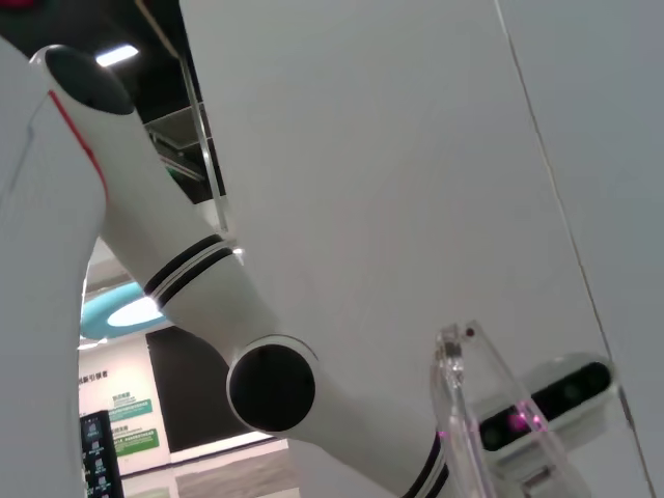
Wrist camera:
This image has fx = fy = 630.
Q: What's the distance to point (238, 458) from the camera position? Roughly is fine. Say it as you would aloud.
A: Six hundred sixty-nine centimetres
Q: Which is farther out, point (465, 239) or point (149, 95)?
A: Point (149, 95)
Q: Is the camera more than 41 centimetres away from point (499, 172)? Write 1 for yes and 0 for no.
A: 1
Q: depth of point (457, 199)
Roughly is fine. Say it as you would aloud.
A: Seventy-four centimetres
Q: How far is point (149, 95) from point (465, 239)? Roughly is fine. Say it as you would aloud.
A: Four hundred twenty-four centimetres
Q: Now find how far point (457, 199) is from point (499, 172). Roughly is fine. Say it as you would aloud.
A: Six centimetres
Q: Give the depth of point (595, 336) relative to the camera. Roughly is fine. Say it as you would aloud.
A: Sixty-nine centimetres
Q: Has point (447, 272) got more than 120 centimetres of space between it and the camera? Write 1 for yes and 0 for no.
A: 0
